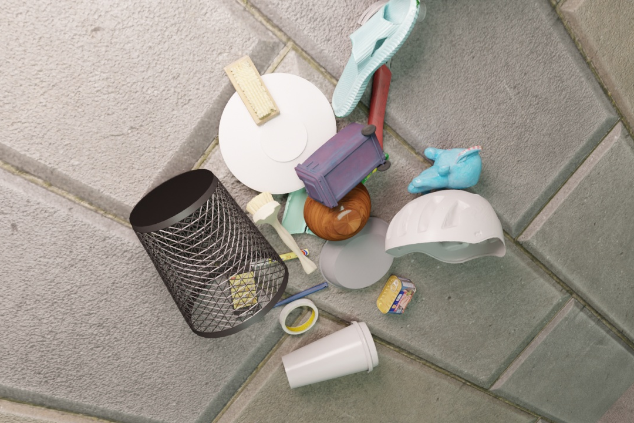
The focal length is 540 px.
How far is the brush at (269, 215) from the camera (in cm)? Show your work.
Edge pixels: (260, 193), (308, 274)
True size across the line of sight ≈ 19.1 cm
Size in pixels = √((308 − 260)² + (274 − 193)²) = 94 px
Distance from the camera = focal length × true size ÷ size in pixels = 540 × 19.1 ÷ 94 = 109.7 cm
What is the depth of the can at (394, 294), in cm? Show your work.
Edge pixels: (405, 278), (385, 313)
True size across the line of sight ≈ 10.5 cm
Size in pixels = √((405 − 385)² + (313 − 278)²) = 40 px
Distance from the camera = focal length × true size ÷ size in pixels = 540 × 10.5 ÷ 40 = 141.8 cm
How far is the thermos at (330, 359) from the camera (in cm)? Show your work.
Edge pixels: (284, 370), (374, 342)
True size across the line of sight ≈ 23.3 cm
Size in pixels = √((374 − 284)² + (370 − 342)²) = 94 px
Distance from the camera = focal length × true size ÷ size in pixels = 540 × 23.3 ÷ 94 = 133.9 cm
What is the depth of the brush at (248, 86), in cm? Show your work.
Edge pixels: (235, 60), (268, 120)
True size across the line of sight ≈ 12.0 cm
Size in pixels = √((268 − 235)² + (120 − 60)²) = 68 px
Distance from the camera = focal length × true size ÷ size in pixels = 540 × 12.0 ÷ 68 = 95.3 cm
